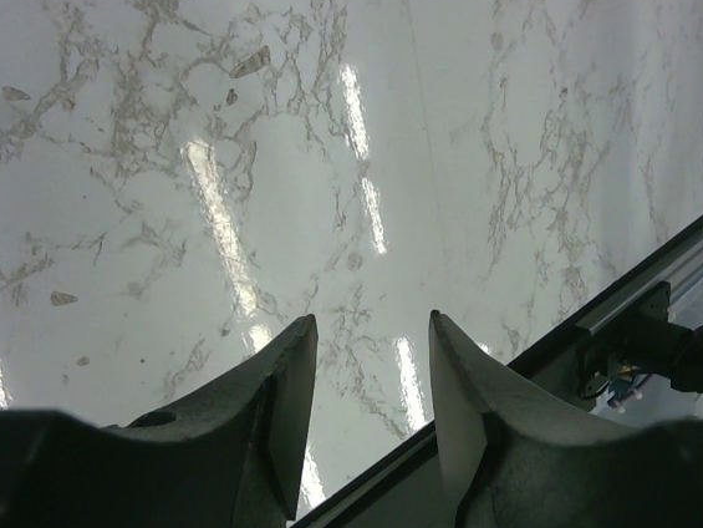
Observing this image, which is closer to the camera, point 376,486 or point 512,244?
point 376,486

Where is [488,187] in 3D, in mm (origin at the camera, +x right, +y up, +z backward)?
(109, 61, -383)

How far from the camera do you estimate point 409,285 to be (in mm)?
359

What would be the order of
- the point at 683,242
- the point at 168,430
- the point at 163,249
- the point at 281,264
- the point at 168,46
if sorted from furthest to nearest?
the point at 683,242, the point at 281,264, the point at 163,249, the point at 168,46, the point at 168,430

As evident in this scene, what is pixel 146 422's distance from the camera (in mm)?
73

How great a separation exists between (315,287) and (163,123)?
5.06 inches

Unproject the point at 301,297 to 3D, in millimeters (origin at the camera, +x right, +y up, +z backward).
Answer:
(-31, -21, -307)

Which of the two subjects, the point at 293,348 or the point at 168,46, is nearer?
the point at 293,348

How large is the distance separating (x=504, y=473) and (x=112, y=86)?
0.233 m

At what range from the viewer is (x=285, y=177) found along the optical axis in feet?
0.927

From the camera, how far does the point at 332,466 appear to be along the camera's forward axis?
1.170 feet

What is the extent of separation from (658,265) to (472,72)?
42.9cm

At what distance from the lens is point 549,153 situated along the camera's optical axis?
418 millimetres

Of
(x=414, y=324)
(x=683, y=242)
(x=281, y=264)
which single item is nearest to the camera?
(x=281, y=264)

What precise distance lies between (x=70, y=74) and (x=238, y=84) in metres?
0.076

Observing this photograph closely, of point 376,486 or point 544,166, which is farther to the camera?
point 544,166

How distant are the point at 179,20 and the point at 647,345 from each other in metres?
0.560

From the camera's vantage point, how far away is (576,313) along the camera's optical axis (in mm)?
513

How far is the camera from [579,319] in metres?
0.519

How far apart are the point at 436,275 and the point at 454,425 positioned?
276 millimetres

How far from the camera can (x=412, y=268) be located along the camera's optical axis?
0.356 metres

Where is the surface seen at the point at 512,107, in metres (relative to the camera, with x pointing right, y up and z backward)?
(0.126, 0.123, -0.377)

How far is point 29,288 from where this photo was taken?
0.225 meters
